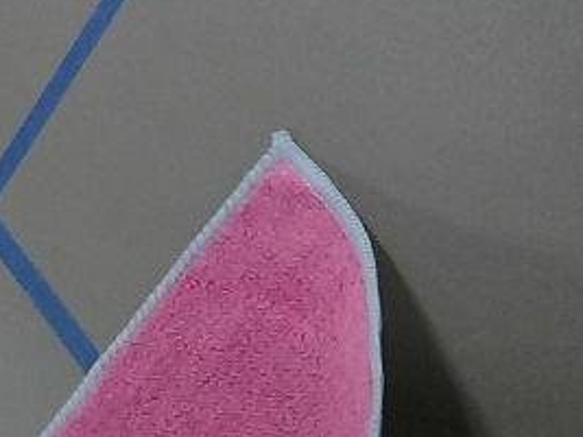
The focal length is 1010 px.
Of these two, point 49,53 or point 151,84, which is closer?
point 151,84

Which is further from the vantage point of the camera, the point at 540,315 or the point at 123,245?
the point at 123,245

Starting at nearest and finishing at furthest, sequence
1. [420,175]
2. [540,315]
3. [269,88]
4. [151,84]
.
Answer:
[540,315] < [420,175] < [269,88] < [151,84]

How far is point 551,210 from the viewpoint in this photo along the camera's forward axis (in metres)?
0.280

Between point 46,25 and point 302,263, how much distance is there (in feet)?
0.517

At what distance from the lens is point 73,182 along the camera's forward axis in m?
0.377

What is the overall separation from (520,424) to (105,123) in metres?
0.188

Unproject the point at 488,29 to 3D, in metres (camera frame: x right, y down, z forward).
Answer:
(0.057, -0.055, 0.300)

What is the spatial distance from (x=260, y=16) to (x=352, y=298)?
4.09 inches

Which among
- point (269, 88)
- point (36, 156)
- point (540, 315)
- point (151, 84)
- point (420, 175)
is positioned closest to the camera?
point (540, 315)

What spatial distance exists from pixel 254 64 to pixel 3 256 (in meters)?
0.129

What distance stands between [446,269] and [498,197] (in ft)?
0.083

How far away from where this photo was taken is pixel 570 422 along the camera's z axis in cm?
26.7

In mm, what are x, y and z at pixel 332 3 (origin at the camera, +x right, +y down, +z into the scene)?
(13, -69, 330)

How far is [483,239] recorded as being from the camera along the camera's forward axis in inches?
11.37

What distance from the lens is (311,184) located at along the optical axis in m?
0.321

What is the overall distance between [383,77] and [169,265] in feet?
0.319

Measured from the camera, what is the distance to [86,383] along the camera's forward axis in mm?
353

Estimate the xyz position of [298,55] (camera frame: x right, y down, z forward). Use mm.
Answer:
(2, -53, 334)

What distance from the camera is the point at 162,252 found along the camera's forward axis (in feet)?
1.146

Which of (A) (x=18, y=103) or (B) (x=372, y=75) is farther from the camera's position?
(A) (x=18, y=103)

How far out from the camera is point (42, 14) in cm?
40.2

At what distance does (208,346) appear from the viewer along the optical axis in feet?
1.075
